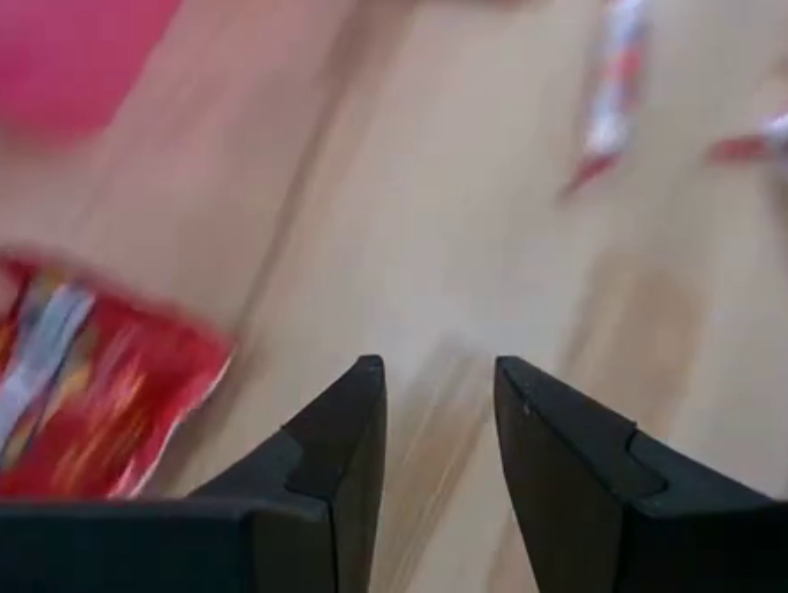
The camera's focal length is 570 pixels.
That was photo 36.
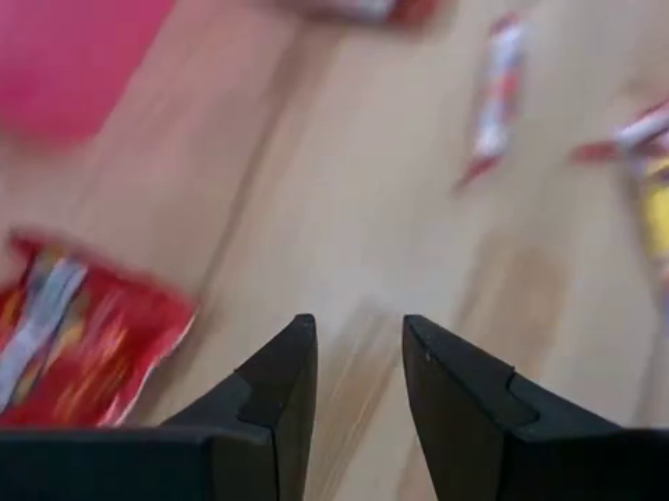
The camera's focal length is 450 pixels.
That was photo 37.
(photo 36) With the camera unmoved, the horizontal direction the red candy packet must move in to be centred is right.
